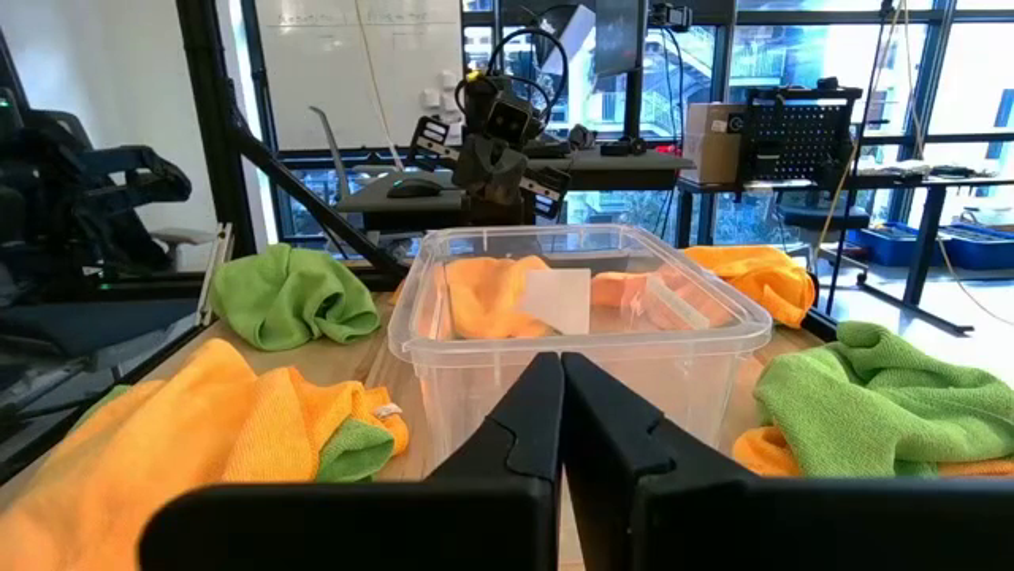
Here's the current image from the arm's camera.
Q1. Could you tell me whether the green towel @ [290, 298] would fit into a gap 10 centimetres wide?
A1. no

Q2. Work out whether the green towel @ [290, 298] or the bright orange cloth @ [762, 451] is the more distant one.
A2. the green towel

